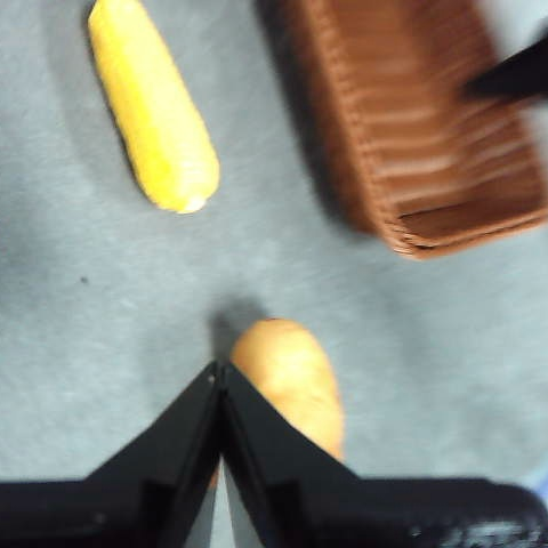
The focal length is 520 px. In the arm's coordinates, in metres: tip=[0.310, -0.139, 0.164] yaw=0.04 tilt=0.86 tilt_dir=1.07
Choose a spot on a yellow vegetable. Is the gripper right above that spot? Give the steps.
Yellow vegetable: at (169, 145)
Where the gripper would land: (63, 421)
Offset right in the picture: about 0.032 m
Offset up in the picture: about 0.144 m
Picture right, in the arm's axes = (cos(yaw), sin(yaw)) = (cos(0.04), sin(0.04)) = (0.999, 0.040)
Picture up, in the arm's axes = (-sin(yaw), cos(yaw)) = (-0.040, 0.999)
Move = offset right * picture right + offset up * picture up = 0.032 * (0.999, 0.040) + 0.144 * (-0.040, 0.999) = (0.026, 0.145) m
New position = tip + move = (0.310, -0.139) + (0.026, 0.145) = (0.336, 0.006) m
Length of the move = sqrt(0.026^2 + 0.145^2) = 0.147 m
Lined up (within 0.02 m)? 0.147 >= 0.02, so no
